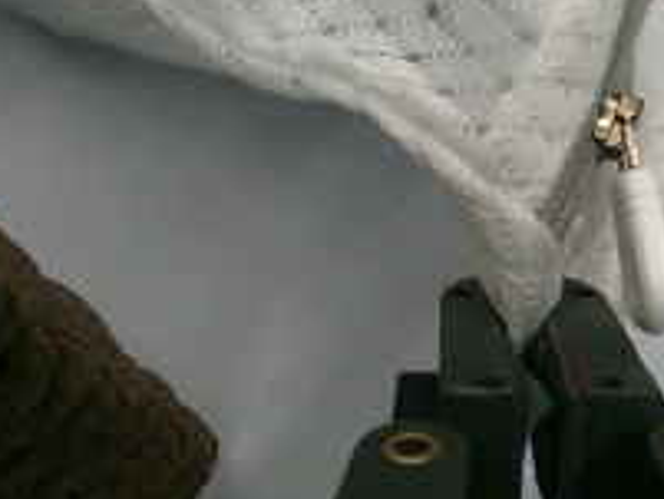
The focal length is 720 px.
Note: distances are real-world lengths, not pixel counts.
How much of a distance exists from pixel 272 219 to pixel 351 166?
0.022m

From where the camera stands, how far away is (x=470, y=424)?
0.241 feet

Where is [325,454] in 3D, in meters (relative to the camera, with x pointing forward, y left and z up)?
(0.140, 0.001, -0.040)

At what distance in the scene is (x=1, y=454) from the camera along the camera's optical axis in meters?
0.081

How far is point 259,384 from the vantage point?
0.484 feet

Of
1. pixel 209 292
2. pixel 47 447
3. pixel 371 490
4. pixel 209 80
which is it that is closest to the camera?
pixel 371 490

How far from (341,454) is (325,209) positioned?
0.176 ft

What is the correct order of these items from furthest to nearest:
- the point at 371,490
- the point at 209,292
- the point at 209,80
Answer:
the point at 209,80, the point at 209,292, the point at 371,490

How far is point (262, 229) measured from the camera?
16.2 cm

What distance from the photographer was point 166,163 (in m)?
0.171

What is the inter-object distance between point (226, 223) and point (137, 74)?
0.149 feet

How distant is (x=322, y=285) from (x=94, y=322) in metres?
0.045

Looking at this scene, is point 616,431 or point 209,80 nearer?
point 616,431

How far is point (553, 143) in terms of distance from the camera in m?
0.094

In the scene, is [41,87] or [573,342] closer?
[573,342]

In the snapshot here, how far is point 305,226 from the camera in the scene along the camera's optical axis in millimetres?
161

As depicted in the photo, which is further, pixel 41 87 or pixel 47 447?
pixel 41 87

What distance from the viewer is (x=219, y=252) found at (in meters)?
0.160

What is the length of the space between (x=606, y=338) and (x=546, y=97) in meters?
0.034

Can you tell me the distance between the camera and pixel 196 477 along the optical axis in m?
0.130

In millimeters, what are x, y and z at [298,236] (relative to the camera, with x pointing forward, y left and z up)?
(160, 7, 3)

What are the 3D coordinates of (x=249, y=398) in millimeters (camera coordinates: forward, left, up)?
(147, 16, -30)
